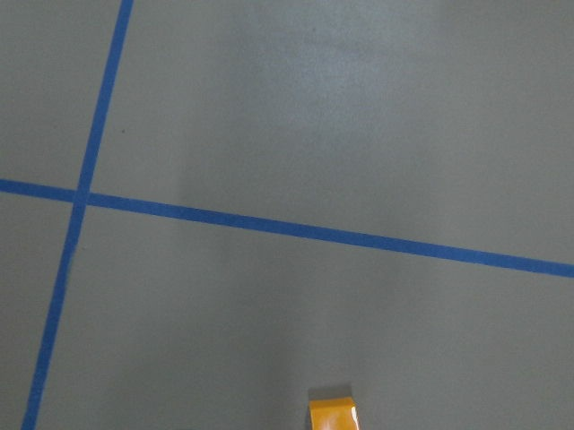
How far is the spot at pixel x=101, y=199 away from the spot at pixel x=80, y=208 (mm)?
18 mm
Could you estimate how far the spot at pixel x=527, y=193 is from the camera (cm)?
32.7 cm
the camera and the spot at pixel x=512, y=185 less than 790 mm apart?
yes
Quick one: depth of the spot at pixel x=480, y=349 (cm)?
31.0 cm
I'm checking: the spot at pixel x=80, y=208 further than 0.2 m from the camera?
yes
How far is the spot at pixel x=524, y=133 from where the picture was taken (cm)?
33.4 cm
